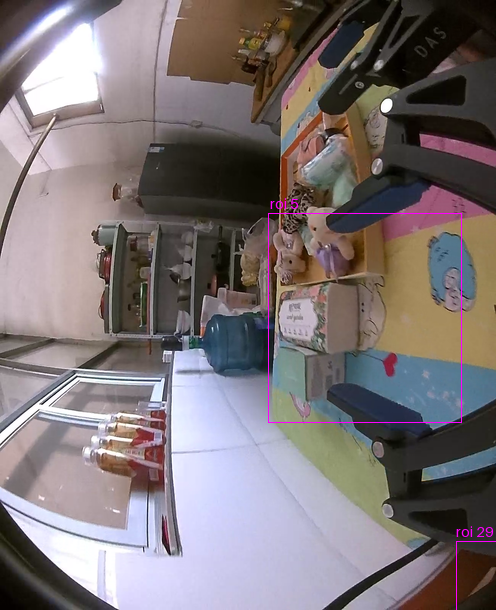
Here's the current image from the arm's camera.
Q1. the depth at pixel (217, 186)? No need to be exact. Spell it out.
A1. sixty-nine inches

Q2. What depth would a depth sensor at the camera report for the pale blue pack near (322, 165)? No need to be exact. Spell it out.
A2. ten inches

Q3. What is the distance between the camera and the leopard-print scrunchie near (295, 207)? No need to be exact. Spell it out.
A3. thirteen inches

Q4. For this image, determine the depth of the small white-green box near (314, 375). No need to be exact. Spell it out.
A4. eleven inches

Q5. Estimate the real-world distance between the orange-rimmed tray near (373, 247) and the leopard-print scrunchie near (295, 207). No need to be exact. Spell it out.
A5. six inches

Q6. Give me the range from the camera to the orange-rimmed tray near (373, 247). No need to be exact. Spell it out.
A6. nine inches

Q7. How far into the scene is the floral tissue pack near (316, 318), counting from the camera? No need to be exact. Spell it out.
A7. eleven inches

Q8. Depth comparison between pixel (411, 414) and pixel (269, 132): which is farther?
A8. pixel (269, 132)

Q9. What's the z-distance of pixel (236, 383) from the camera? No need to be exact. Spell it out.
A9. thirty-five inches

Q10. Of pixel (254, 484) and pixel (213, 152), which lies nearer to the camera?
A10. pixel (254, 484)

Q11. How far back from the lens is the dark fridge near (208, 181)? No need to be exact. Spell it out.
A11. sixty-eight inches

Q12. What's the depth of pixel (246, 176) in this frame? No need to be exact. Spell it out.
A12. seventy-three inches

